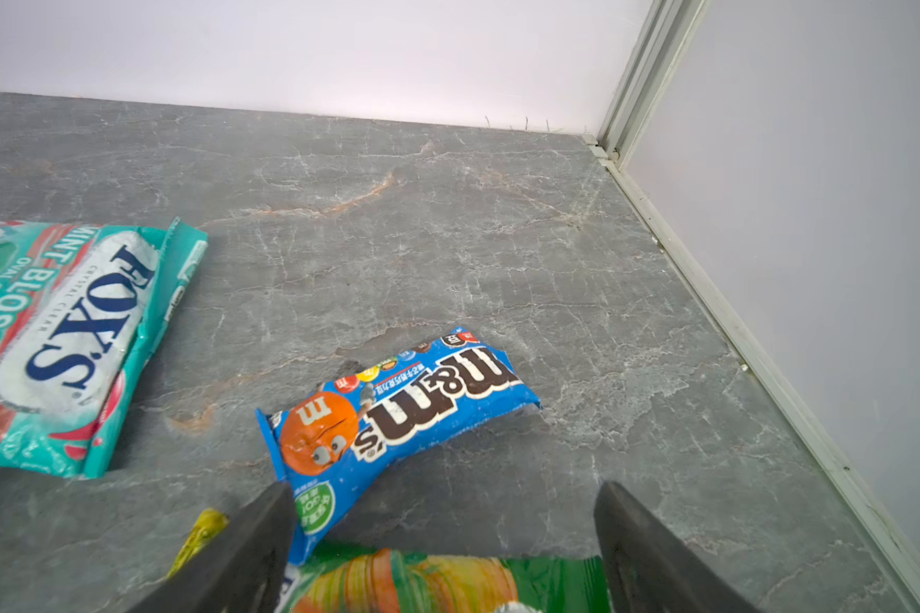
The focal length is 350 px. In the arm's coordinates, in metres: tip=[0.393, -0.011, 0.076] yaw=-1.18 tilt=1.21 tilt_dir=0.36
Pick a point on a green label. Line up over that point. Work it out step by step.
Green label: pixel (314, 504)
Where the gripper would land: (427, 549)
Error right in the image ≈ -0.042 m
Error up in the image ≈ 0.009 m
Image right, in the arm's axes = (cos(yaw), sin(yaw)) = (cos(-1.18), sin(-1.18)) = (0.381, -0.925)
Image up, in the arm's axes = (-sin(yaw), cos(yaw)) = (0.925, 0.381)
Move = error right × image right + error up × image up = -0.042 × (0.381, -0.925) + 0.009 × (0.925, 0.381) = (-0.008, 0.042) m
New position = tip + move = (0.393, -0.011) + (-0.008, 0.042) = (0.385, 0.031) m
Distance to move = √((-0.008)² + 0.042²) = 0.043 m
Lined up to begin with (within 0.02 m)? 0.043 ≥ 0.02, so no
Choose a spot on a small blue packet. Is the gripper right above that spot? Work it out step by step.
Small blue packet: pixel (381, 414)
Where the gripper would land: (427, 549)
Error right in the image ≈ -0.021 m
Error up in the image ≈ 0.041 m
Image right, in the arm's axes = (cos(yaw), sin(yaw)) = (cos(-1.18), sin(-1.18)) = (0.381, -0.925)
Image up, in the arm's axes = (-sin(yaw), cos(yaw)) = (0.925, 0.381)
Move = error right × image right + error up × image up = -0.021 × (0.381, -0.925) + 0.041 × (0.925, 0.381) = (0.030, 0.035) m
New position = tip + move = (0.393, -0.011) + (0.030, 0.035) = (0.423, 0.024) m
Distance to move = √(0.030² + 0.035²) = 0.046 m
Lined up (within 0.02 m)? 0.046 ≥ 0.02, so no
